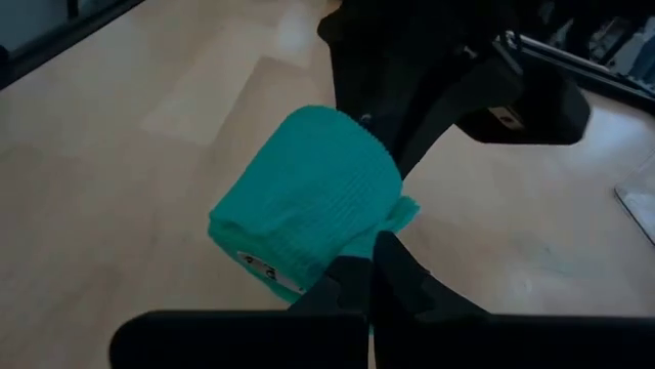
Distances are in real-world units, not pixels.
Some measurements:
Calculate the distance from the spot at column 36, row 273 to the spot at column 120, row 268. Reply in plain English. The distance from the spot at column 36, row 273 to the spot at column 120, row 268 is 0.03 metres.
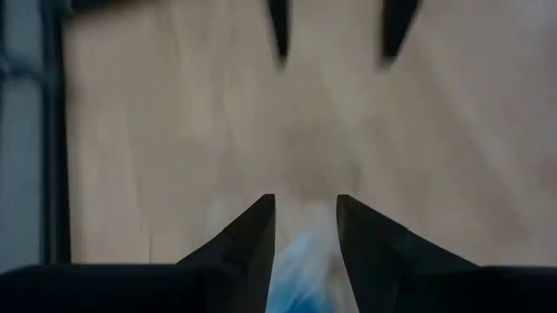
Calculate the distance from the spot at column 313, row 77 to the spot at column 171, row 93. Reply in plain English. The distance from the spot at column 313, row 77 to the spot at column 171, row 93 is 0.18 metres.
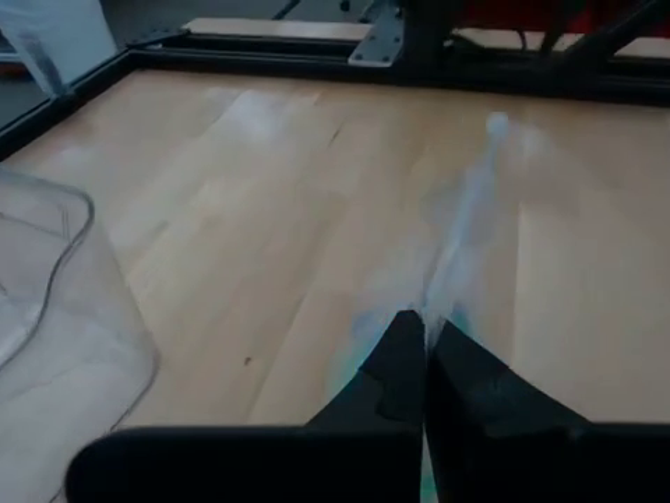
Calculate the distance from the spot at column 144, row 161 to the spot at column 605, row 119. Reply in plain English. The distance from the spot at column 144, row 161 to the spot at column 605, row 119 is 0.44 metres.
